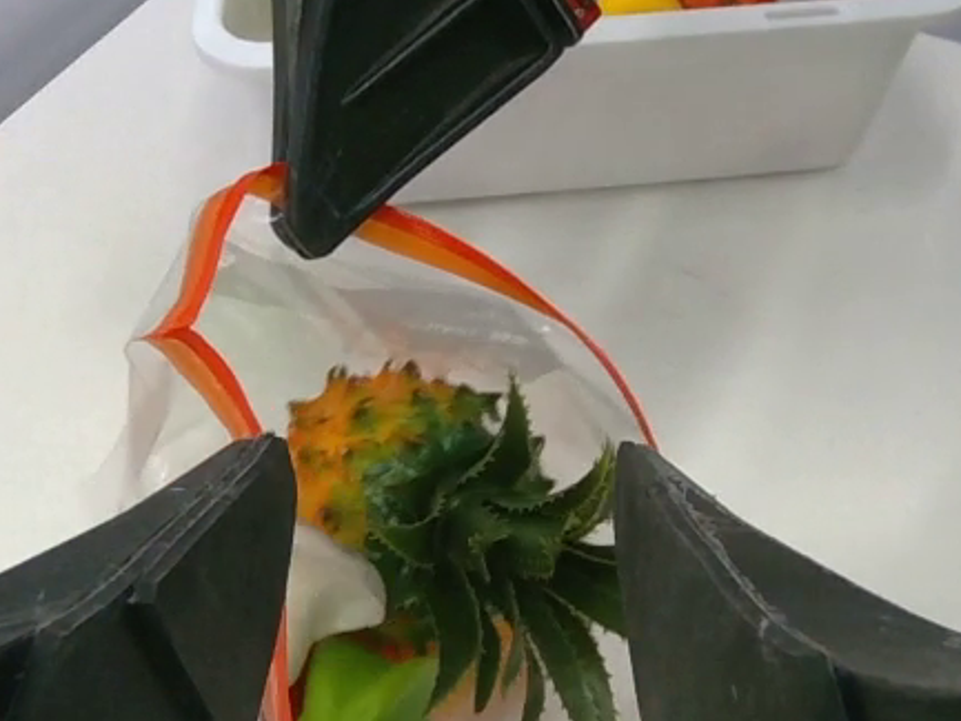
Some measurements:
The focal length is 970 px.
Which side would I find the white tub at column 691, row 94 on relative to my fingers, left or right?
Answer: right
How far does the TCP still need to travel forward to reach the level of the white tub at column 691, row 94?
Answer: 0.371 m
